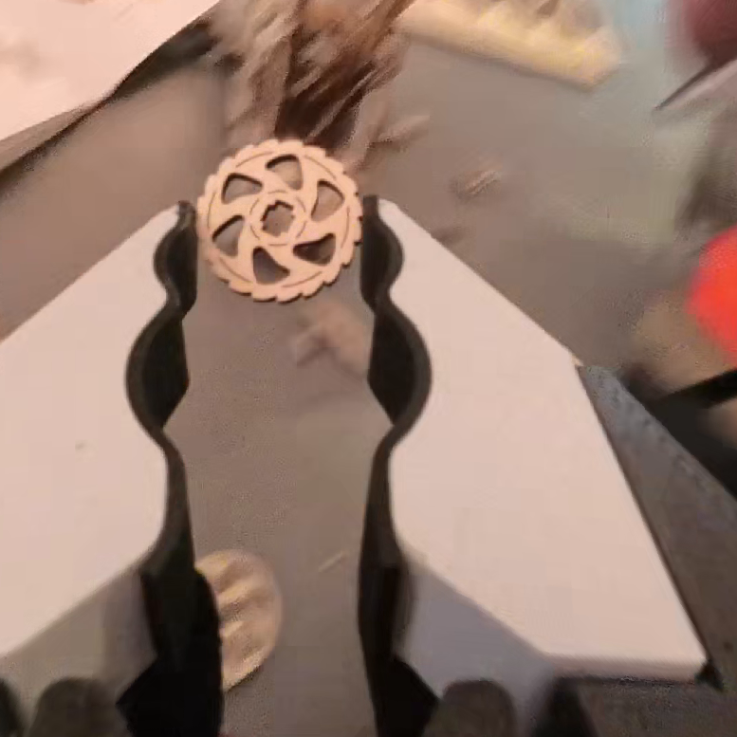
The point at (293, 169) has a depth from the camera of 0.148m.
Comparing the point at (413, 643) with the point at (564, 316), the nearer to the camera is the point at (413, 643).
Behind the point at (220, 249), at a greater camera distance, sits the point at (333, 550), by 0.095m.
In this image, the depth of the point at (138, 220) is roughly 0.242m.
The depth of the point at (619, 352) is 0.356m.
